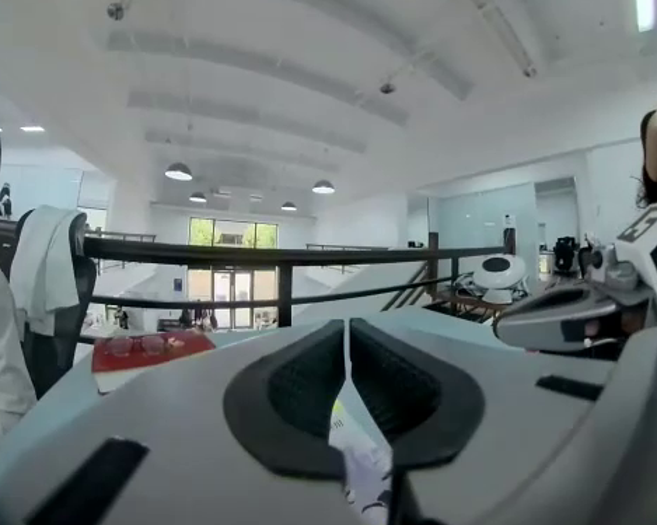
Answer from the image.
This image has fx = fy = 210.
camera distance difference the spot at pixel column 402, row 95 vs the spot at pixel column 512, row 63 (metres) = 1.43
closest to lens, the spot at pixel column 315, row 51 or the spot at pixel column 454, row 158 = spot at pixel column 315, row 51
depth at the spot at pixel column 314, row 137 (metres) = 4.37
